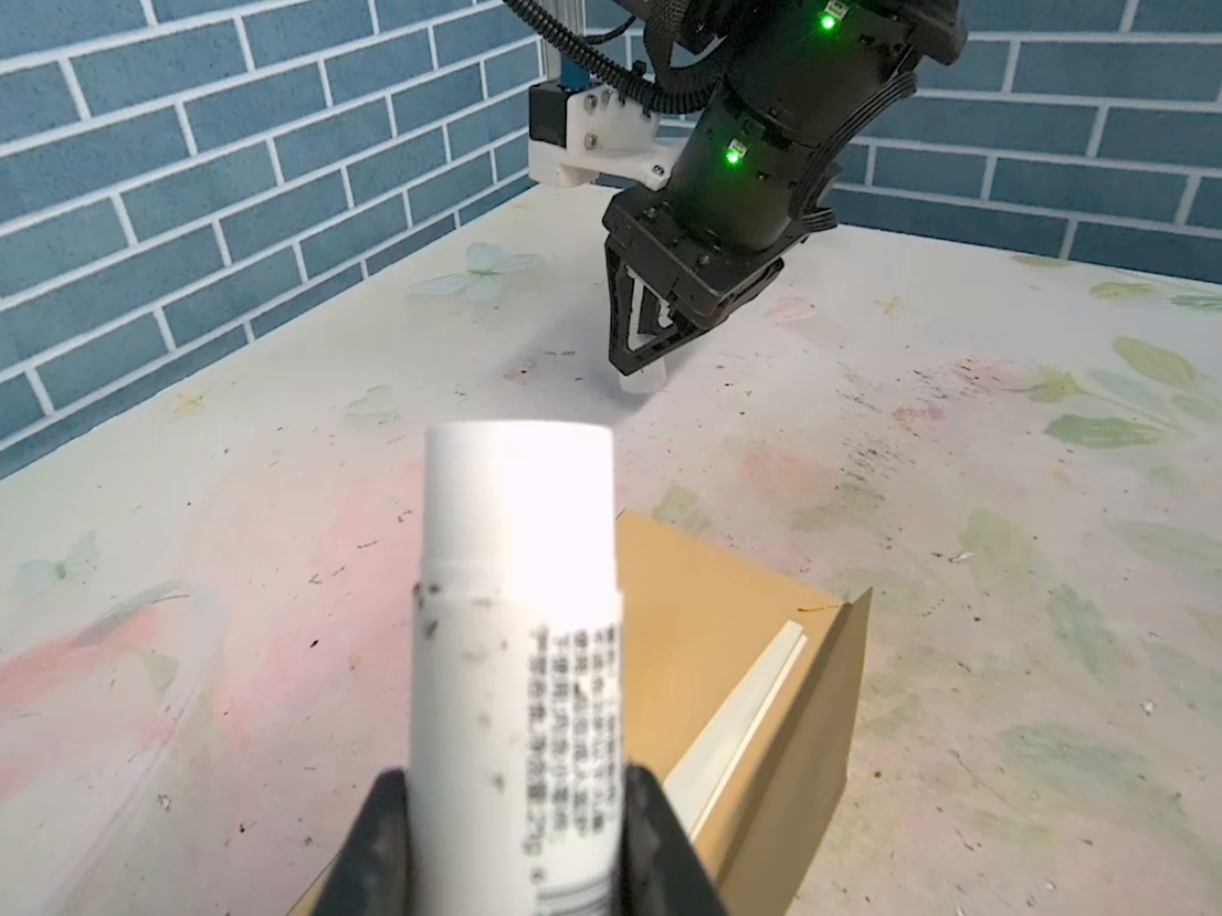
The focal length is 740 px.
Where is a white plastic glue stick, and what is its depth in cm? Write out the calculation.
Location: (518, 693)
Edge pixels: (412, 695), (621, 699)
Size in pixels = √((621 - 412)² + (699 - 695)²) = 209 px
True size ≈ 2.2 cm
Distance from the camera = focal length · true size / size in pixels = 740 · 2.2 / 209 = 7.8 cm
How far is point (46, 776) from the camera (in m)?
0.303
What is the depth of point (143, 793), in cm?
29.2
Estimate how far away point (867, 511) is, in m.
0.366
